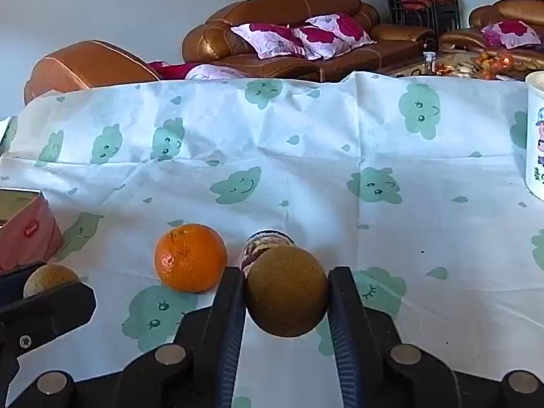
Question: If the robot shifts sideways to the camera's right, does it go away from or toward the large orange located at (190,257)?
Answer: away from

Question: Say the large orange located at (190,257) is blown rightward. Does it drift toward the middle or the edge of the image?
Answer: the middle

